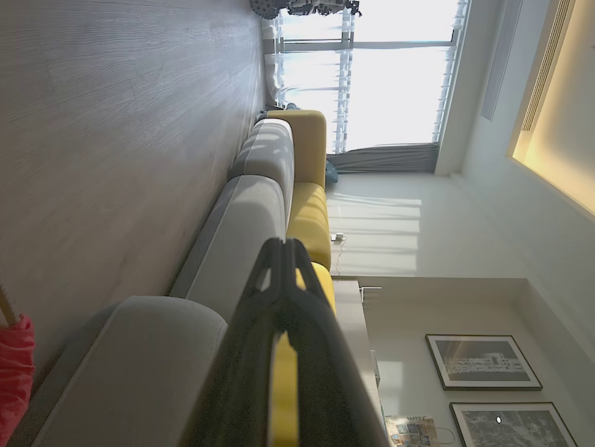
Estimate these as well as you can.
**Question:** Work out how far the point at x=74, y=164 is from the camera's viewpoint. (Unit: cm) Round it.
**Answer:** 68 centimeters

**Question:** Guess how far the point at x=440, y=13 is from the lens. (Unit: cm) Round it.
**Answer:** 344 centimeters

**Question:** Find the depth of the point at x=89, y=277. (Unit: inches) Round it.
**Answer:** 29 inches

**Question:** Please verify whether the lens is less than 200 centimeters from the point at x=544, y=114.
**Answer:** no

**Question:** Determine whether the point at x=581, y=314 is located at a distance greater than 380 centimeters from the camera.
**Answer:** no

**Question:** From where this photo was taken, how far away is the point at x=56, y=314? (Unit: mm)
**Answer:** 638 millimeters

